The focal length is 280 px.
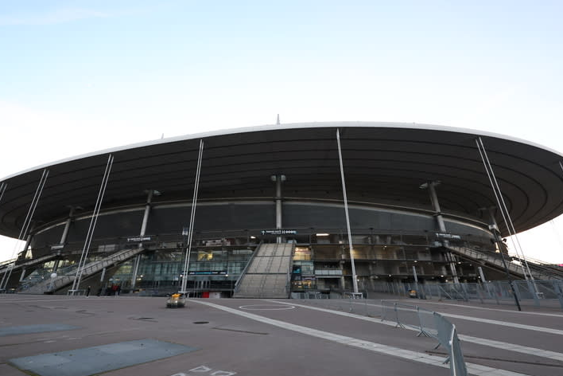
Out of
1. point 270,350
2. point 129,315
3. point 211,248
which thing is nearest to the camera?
point 270,350

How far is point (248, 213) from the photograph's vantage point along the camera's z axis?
164 feet

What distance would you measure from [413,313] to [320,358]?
554 centimetres

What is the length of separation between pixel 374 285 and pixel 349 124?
22262 mm

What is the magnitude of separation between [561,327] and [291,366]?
37.4 ft

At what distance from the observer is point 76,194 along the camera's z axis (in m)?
50.1

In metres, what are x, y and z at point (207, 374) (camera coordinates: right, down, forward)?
(-1.10, 2.74, 4.12)

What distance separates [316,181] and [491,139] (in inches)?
962

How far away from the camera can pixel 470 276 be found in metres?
44.1

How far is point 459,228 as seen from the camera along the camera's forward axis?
5387 cm

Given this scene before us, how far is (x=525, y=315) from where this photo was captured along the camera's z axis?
13752 mm

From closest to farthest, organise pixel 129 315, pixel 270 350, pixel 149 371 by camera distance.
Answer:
pixel 149 371 → pixel 270 350 → pixel 129 315

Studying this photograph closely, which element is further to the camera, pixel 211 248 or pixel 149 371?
pixel 211 248

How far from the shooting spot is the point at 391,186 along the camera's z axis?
162ft

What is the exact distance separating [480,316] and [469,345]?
783 cm

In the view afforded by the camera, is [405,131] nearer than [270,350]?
No

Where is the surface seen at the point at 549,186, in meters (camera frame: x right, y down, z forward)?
(42.04, -0.39, 44.89)

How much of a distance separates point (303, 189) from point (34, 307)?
41.5 m

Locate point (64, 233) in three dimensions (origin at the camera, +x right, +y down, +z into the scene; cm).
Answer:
(-4425, 911, 5520)

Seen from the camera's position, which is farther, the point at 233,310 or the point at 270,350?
the point at 233,310

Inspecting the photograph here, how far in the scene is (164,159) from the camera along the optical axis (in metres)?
40.5

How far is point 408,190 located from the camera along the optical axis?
51.1 m

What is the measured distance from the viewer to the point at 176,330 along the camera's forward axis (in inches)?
313
